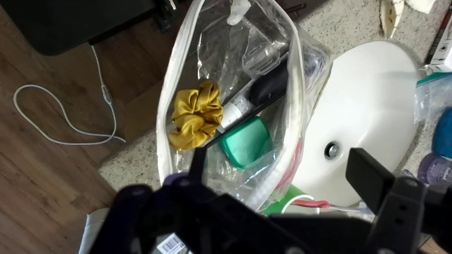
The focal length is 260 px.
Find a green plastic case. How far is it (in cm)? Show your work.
Pixel: (247, 141)
Opposite edges: (226, 156), (268, 131)
Span in the image = sqrt((268 - 226)^2 + (156 - 131)^2) = 49 px
Real span ≈ 8.0 cm
Depth = focal length * real span / span in the image = 260 * 8.0 / 49 = 42.4 cm
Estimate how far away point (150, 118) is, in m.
0.575
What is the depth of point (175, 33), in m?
1.171
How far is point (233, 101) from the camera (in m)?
0.403
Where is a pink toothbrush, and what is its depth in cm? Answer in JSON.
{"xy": [310, 203], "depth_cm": 42.2}
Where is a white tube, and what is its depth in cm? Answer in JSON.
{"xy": [232, 115], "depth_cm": 39.6}
